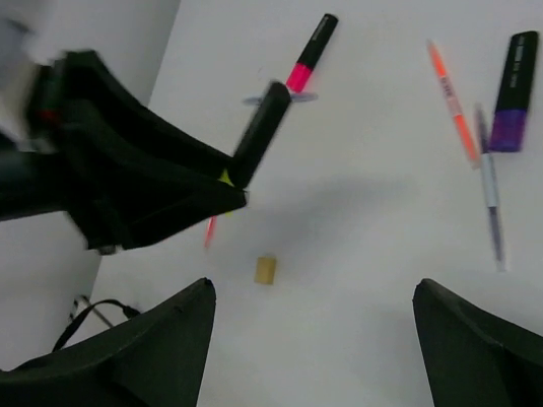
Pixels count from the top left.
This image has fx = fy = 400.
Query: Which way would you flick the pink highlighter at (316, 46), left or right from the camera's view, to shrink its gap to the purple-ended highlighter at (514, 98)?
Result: Right
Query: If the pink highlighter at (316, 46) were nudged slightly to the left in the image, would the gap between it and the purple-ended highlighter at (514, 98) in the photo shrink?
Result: No
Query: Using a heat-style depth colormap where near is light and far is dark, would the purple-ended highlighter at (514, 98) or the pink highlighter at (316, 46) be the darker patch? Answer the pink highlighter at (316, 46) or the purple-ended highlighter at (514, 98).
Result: The pink highlighter
